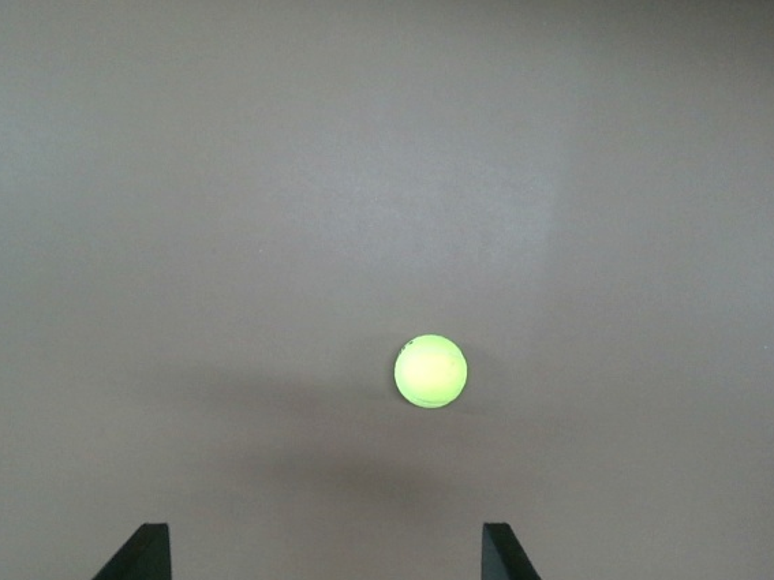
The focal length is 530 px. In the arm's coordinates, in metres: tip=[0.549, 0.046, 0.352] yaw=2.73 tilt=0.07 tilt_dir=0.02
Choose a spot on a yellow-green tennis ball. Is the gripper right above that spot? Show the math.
Yellow-green tennis ball: pixel (432, 365)
Where the gripper would land: (374, 355)
Error right in the image ~ 0.052 m
Error up in the image ~ -0.002 m
Image right, in the arm's axes = (cos(yaw), sin(yaw)) = (cos(2.73), sin(2.73)) = (-0.916, 0.400)
Image up, in the arm's axes = (-sin(yaw), cos(yaw)) = (-0.400, -0.916)
Move = error right * image right + error up * image up = 0.052 * (-0.916, 0.400) + (-0.002) * (-0.400, -0.916) = (-0.047, 0.023) m
Target = tip + move = (0.549, 0.046) + (-0.047, 0.023) = (0.502, 0.069) m
Distance to move = sqrt((-0.047)**2 + 0.023**2) = 0.052 m
Lined up (within 0.02 m)? 0.052 >= 0.02, so no
